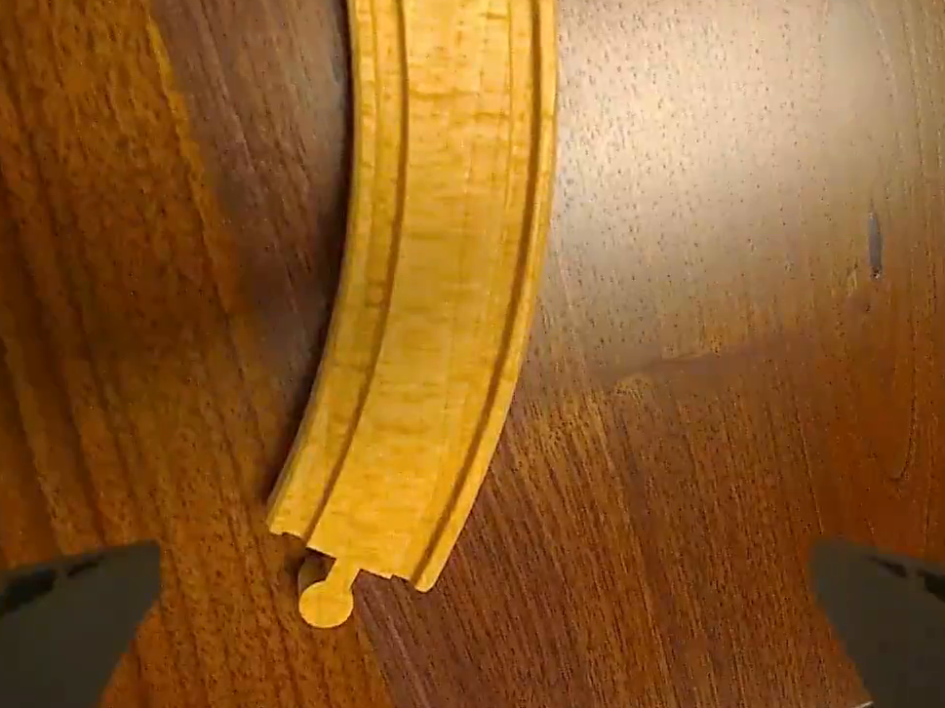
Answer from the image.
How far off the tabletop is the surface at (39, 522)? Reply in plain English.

Relative to the tabletop, the height of the surface at (39, 522) is 0 mm.

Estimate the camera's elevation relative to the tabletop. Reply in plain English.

The camera is 194 mm above the tabletop.

